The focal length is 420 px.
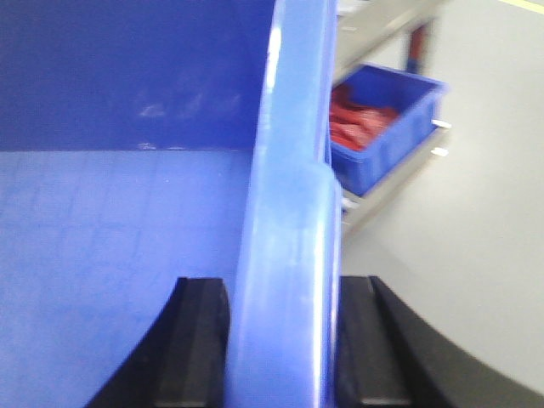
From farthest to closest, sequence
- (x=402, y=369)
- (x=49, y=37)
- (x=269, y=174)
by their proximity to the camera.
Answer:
(x=49, y=37) → (x=269, y=174) → (x=402, y=369)

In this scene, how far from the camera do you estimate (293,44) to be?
11.1cm

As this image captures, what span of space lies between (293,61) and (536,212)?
1.199 metres

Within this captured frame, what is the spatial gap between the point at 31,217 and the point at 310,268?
29.5 cm

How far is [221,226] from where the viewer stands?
0.966ft

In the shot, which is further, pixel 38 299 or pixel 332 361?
pixel 38 299

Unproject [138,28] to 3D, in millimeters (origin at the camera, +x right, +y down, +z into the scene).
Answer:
(-78, -95, 246)

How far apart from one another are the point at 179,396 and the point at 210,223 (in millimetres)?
229

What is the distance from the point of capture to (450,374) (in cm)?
6.9

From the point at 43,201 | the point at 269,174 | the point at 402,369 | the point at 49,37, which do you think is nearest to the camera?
the point at 402,369

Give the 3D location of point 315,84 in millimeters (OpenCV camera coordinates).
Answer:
(12, -28, 112)

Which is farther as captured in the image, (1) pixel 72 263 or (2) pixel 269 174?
(1) pixel 72 263

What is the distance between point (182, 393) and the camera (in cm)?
7.4

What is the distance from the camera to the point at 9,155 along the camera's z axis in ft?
1.104

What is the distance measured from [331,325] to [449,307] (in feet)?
3.657

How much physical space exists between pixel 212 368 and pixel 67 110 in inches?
10.27

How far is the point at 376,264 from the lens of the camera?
112.0cm

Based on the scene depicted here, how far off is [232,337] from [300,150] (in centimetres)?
4.8

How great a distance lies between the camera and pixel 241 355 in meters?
0.090

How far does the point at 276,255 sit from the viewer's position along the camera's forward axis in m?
0.101

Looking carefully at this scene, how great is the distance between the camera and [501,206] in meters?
1.186

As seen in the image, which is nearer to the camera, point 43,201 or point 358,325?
point 358,325

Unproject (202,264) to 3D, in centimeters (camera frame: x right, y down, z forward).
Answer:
(-4.0, 4.3, 24.5)
